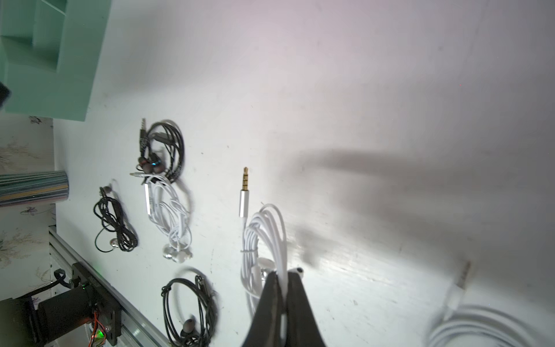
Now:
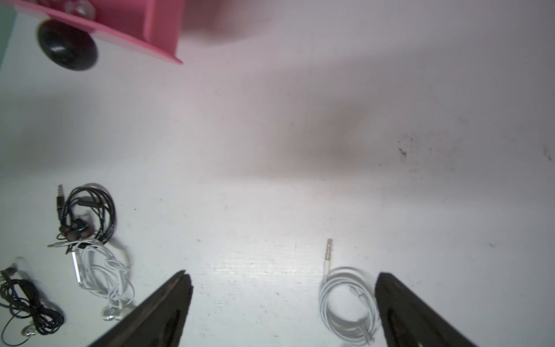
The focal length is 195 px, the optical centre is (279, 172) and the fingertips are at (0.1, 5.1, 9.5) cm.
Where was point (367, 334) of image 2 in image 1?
out of view
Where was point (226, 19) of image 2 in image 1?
out of view
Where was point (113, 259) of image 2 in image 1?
[176, 200]
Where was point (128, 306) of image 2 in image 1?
[184, 251]
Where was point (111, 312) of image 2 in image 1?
[170, 251]
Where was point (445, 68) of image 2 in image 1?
out of view
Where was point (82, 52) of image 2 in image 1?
out of view
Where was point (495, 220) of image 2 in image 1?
out of view
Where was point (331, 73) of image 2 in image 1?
out of view
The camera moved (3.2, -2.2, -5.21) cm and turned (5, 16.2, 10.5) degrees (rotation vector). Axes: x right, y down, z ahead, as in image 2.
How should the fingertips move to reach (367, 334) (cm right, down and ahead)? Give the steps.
In image 1: out of view, so can't triangulate
Depth by eye ≈ 17.3 cm
Right of the camera ≈ 7.8 cm
Down from the camera ≈ 13.5 cm
From the fingertips = (right, down, depth) - fingertips = (7.8, 13.5, 17.3) - (0.1, 5.1, 9.5) = (7.7, 8.4, 7.8) cm
Between the fingers? no
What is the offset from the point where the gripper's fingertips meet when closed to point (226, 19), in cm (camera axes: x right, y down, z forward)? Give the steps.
In image 1: out of view, so can't triangulate
Depth by eye ≈ 19.8 cm
Right of the camera ≈ -5.4 cm
Down from the camera ≈ -14.5 cm
From the fingertips = (right, down, depth) - fingertips = (-5.4, -14.5, 19.8) - (0.1, 5.1, 9.5) = (-5.5, -19.6, 10.3) cm
Between the fingers? no
